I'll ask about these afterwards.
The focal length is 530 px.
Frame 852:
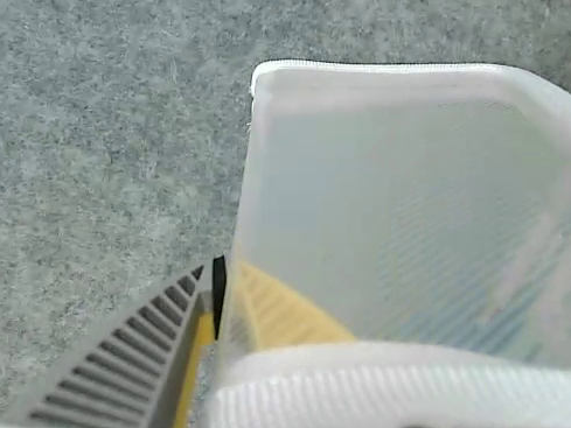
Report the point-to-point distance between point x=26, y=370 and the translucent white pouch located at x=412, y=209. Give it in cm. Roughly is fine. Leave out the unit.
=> 20
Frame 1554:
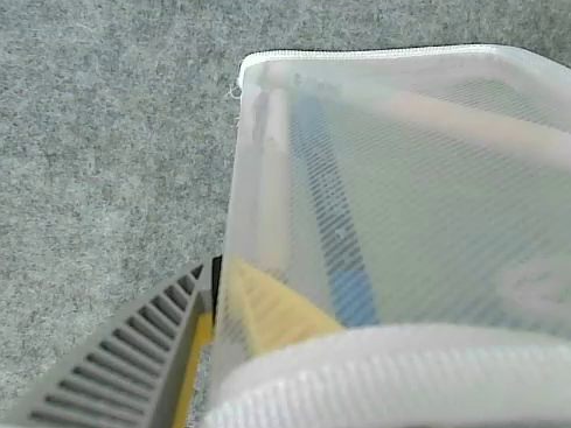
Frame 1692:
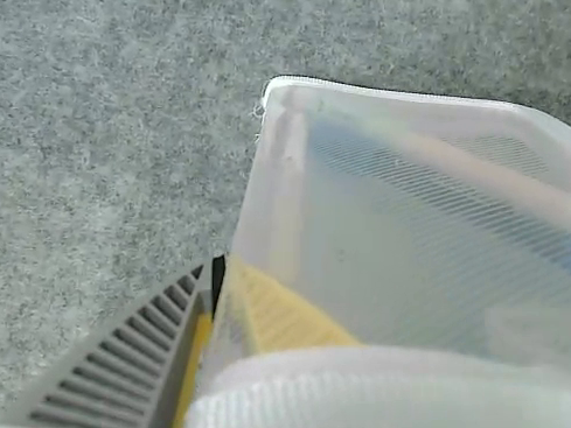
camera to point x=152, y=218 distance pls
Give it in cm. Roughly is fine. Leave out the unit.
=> 26
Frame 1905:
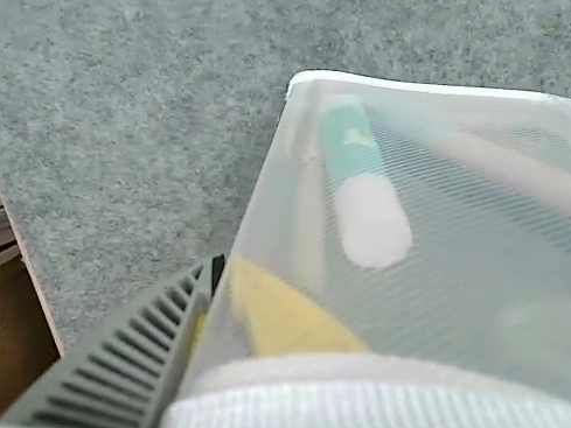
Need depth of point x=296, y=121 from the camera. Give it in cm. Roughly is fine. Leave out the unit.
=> 21
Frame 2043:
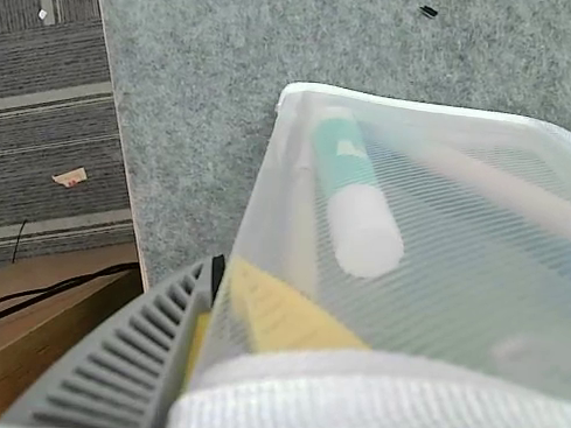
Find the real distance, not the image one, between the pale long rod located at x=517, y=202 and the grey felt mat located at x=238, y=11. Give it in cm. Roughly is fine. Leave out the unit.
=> 15
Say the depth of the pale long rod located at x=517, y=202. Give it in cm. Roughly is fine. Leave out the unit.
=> 20
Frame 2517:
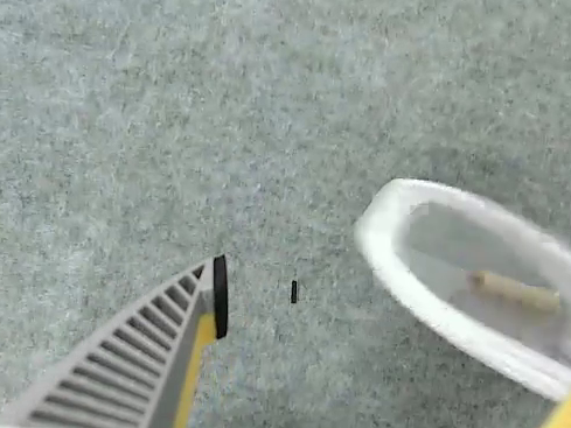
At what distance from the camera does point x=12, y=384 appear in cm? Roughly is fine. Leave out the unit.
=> 26
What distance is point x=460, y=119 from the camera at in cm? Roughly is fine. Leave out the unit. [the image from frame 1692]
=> 20
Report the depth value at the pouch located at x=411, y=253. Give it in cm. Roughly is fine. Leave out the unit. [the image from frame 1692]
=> 18
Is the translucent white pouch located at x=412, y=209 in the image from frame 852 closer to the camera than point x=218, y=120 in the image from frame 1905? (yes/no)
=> Yes.
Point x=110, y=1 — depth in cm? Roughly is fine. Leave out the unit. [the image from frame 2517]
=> 29
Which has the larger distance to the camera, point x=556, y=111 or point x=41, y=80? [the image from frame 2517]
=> point x=556, y=111
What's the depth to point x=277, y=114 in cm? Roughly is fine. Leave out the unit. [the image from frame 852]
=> 21
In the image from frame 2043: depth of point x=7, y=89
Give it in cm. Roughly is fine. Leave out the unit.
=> 106
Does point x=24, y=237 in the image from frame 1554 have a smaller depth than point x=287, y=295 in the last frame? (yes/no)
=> Yes.
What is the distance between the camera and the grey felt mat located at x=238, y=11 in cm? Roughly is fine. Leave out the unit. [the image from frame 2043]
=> 25
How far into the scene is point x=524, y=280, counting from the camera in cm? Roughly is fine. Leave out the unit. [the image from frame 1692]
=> 18
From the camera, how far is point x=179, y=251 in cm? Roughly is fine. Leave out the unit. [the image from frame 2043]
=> 25
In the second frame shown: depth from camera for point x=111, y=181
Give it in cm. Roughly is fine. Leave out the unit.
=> 25
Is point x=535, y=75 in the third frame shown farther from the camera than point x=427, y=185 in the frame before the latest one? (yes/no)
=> Yes.
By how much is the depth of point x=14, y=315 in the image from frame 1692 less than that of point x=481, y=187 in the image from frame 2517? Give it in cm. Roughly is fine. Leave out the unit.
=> 7
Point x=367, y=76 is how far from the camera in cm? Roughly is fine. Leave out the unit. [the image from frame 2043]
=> 25
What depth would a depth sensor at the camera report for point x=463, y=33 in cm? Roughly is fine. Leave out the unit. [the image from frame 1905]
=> 25
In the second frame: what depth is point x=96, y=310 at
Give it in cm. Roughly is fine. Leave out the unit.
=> 26
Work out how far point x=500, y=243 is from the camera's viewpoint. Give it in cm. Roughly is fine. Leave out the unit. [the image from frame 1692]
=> 19
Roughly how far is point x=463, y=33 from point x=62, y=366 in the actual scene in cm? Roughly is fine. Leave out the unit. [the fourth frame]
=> 24
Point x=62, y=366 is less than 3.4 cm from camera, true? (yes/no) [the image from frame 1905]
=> No.
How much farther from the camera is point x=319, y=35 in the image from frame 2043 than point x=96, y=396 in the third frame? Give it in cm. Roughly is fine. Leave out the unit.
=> 18
